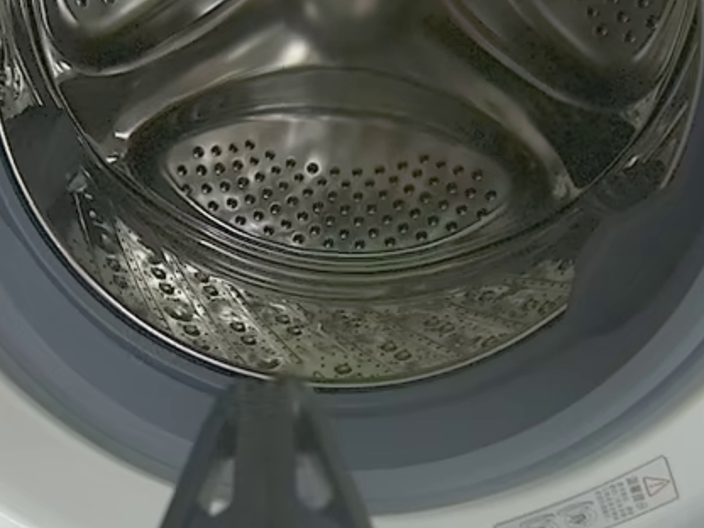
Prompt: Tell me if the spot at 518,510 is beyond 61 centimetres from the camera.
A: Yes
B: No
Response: B

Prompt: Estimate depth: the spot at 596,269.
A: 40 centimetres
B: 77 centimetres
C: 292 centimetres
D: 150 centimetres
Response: A

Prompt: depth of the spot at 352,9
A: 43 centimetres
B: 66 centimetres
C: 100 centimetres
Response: B

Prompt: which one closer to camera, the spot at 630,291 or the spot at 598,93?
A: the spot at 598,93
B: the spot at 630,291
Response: B

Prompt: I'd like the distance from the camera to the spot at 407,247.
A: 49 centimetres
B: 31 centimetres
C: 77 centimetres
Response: C

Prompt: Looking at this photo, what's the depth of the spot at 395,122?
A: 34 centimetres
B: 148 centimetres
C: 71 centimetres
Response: C

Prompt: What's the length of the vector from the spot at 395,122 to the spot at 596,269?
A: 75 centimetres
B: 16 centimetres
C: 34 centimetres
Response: C

